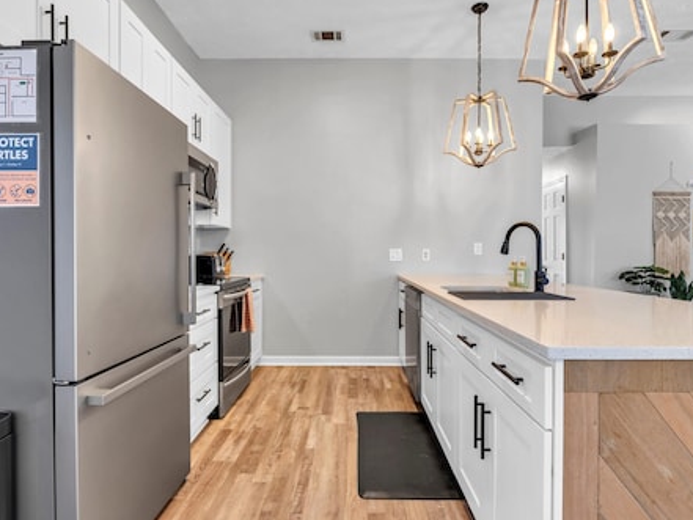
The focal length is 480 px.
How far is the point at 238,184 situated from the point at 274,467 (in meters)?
2.83

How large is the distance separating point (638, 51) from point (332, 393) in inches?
183

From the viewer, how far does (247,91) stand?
4.51 meters

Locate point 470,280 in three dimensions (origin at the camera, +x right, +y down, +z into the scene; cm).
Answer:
(90, 15, 340)

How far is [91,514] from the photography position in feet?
4.80

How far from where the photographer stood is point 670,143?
5046mm

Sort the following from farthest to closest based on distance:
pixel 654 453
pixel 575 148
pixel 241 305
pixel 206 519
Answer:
pixel 575 148 → pixel 241 305 → pixel 206 519 → pixel 654 453

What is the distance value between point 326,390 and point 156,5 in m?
3.15

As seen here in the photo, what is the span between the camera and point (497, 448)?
1.46 m

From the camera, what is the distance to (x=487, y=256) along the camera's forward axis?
14.7 ft

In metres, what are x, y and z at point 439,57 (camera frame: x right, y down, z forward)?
(0.87, -1.88, 4.39)

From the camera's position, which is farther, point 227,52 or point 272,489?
point 227,52

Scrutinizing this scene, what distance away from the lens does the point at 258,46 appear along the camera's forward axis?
4.25 metres

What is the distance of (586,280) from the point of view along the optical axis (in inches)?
208

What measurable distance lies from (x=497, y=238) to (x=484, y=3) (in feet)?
6.55

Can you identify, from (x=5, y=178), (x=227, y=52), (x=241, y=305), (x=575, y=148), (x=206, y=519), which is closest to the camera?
(x=5, y=178)

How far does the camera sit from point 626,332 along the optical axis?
1.20 m

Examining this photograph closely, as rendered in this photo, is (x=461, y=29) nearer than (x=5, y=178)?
No

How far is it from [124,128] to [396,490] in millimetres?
1852

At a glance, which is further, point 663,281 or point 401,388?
point 663,281

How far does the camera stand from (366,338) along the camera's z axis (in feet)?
14.7

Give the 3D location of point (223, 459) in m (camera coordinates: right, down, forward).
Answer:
(-0.63, 1.03, 2.49)

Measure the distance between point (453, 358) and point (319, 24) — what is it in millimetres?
2969
